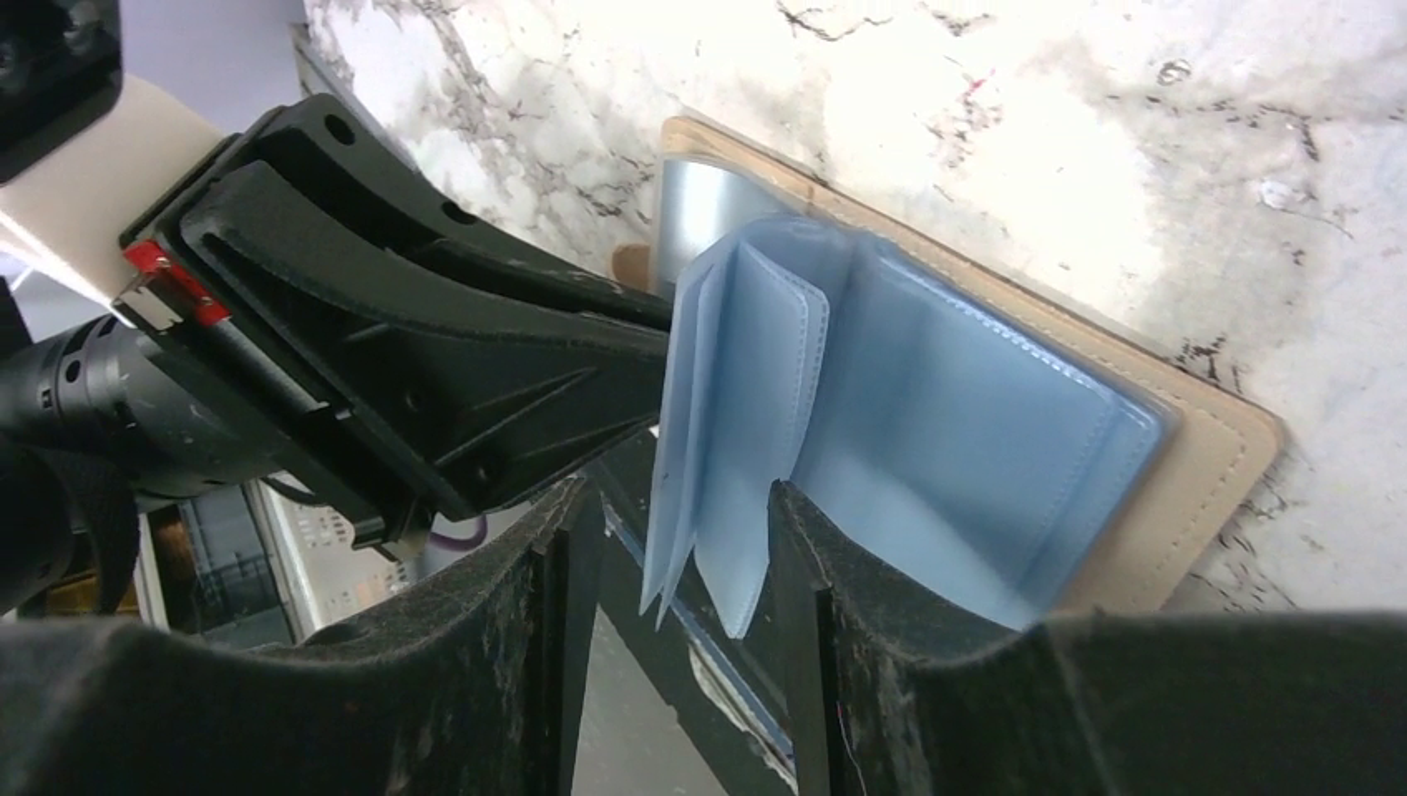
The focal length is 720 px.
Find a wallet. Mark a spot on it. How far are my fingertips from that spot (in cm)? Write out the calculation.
Where the fingertips would meet: pixel (682, 494), depth ≈ 14.9 cm
Wallet: pixel (856, 388), depth ≈ 15.8 cm
Forward = object depth − fingertip depth = 15.8 − 14.9 = 0.9 cm
Right of the fingertips ≈ 3.8 cm
Down from the fingertips ≈ -2.2 cm
Distance = √(forward² + right² + down²) = √(0.9² + 3.8² + (-2.2)²) = 4.5 cm
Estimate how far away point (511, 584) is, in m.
0.089
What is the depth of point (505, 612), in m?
0.082
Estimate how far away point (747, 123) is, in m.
0.181
